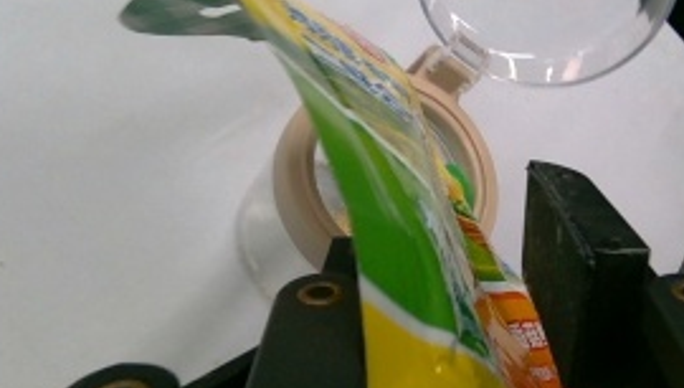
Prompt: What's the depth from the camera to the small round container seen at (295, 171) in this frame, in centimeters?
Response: 18 centimeters

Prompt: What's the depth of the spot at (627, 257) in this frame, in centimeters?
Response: 7 centimeters

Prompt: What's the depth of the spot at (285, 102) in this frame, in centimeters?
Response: 29 centimeters

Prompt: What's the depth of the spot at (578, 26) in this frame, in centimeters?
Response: 17 centimeters

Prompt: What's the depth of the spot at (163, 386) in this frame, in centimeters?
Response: 6 centimeters

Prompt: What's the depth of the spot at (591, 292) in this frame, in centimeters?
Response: 7 centimeters

